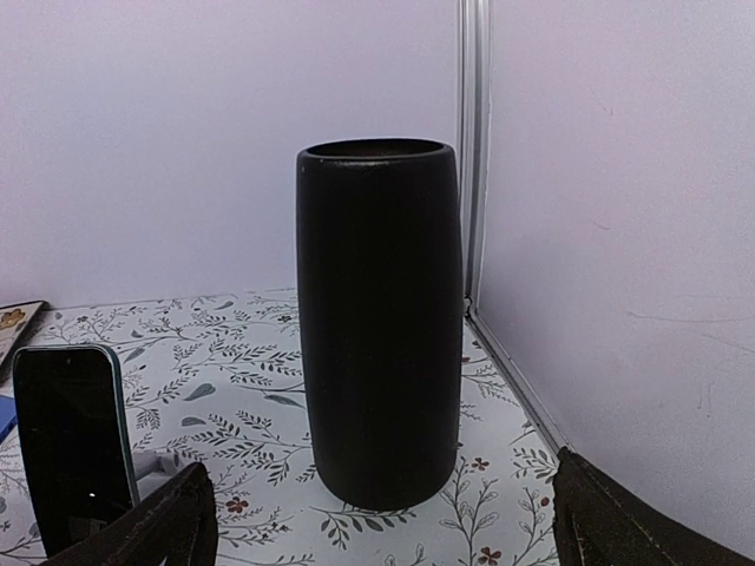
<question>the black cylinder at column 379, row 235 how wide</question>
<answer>7.9 cm</answer>
